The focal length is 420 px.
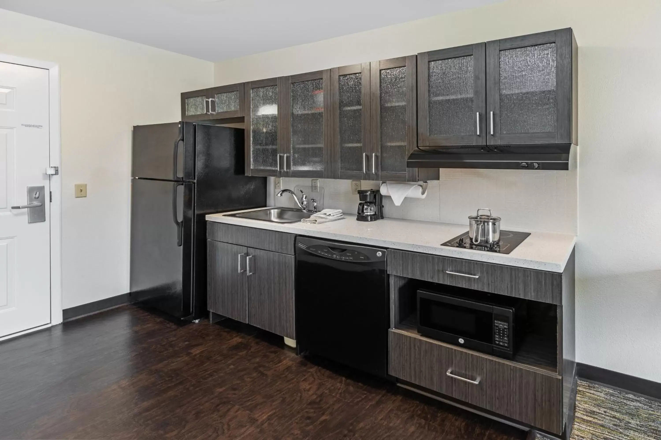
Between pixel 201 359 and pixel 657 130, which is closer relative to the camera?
pixel 657 130

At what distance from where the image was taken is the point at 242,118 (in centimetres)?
388

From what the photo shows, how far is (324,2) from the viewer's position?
2771 mm

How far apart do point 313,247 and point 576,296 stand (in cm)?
165

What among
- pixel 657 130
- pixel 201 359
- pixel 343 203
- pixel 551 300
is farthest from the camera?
pixel 343 203

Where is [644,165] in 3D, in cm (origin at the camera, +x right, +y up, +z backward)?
(174, 30, -230)

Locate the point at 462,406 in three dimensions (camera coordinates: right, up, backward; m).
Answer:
(0.71, -1.01, -2.24)

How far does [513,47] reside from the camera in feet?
7.34

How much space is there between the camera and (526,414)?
198 centimetres

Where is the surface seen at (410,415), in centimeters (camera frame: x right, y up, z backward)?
(42, -103, -220)

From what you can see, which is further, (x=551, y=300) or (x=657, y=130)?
(x=657, y=130)

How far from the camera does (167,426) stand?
209 cm

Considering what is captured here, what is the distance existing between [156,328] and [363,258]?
1908 millimetres

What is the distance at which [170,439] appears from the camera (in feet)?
6.52

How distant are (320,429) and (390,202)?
1.72 m

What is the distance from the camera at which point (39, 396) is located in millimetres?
2352

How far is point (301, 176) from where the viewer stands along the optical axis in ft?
10.7

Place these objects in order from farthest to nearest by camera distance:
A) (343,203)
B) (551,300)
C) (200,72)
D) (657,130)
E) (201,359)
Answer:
(200,72), (343,203), (201,359), (657,130), (551,300)

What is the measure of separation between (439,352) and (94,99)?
3.37 meters

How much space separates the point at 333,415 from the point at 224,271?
5.02ft

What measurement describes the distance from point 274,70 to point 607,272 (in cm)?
315

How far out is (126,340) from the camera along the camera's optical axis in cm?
308

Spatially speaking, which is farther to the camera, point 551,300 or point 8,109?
point 8,109
